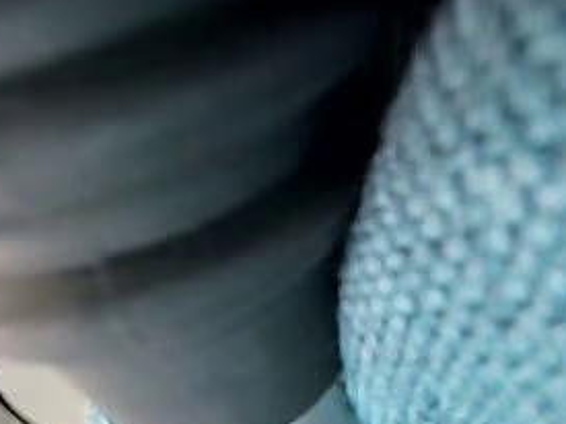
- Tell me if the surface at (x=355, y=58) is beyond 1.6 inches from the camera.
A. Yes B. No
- A
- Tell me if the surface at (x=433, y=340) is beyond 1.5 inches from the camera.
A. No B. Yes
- B
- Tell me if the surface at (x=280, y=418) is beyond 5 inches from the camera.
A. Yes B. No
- B
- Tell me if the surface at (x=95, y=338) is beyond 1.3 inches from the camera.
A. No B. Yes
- B
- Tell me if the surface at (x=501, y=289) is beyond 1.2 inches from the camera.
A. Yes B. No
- A
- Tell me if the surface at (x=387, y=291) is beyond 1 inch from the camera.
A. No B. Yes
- B
